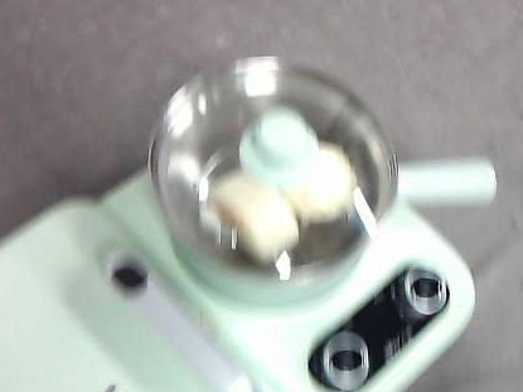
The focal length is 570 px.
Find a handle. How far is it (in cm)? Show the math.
Position in the image: (449, 180)
Edges: (447, 160), (447, 204)
Span in the image = 204 - 160 = 44 px
Physical span ~ 3.2 cm
Depth = focal length * physical span / span in the image = 570 * 3.2 / 44 = 41.5 cm
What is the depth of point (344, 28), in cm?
58.5
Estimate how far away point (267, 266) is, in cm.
34.7
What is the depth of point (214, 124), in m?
0.395
